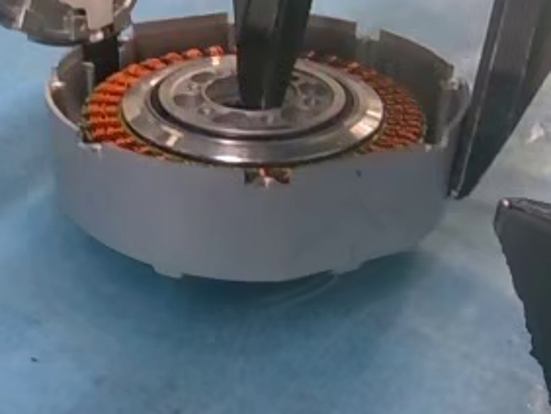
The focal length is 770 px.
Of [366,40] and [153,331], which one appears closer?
[153,331]

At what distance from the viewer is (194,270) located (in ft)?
0.54

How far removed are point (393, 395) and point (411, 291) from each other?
3.0cm

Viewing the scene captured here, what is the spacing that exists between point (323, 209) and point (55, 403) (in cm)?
7.0

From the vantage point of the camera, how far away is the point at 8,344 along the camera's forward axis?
17.2cm

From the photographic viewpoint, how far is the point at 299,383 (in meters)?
0.17

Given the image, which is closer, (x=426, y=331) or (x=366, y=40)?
(x=426, y=331)

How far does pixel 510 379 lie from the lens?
172mm

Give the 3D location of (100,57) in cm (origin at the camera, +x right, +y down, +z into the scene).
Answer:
(-4.6, -4.0, 19.8)

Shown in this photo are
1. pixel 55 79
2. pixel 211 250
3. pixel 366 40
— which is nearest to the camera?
pixel 211 250

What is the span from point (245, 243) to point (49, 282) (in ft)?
0.18

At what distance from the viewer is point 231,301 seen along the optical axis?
0.605 feet

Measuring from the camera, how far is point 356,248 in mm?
171

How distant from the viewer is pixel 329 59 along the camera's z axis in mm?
212

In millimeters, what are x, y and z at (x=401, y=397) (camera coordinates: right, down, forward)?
(25, 39, 168)

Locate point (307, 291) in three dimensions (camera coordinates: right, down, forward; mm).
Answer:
(7, 20, 188)

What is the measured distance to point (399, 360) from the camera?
0.572 feet

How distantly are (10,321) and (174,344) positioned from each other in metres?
0.04

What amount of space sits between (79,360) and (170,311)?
0.02m

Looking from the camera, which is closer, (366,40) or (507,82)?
(507,82)

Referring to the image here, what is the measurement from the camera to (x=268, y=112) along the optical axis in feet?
0.60

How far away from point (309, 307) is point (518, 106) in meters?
0.06

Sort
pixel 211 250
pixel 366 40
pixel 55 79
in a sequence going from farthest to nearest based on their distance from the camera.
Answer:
pixel 366 40 > pixel 55 79 > pixel 211 250
